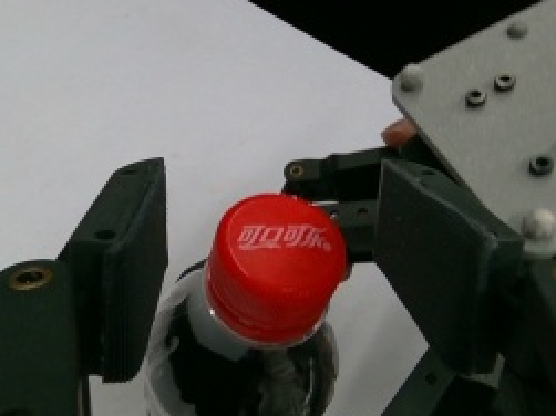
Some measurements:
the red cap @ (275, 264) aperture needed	28 mm
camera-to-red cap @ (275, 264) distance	102 mm
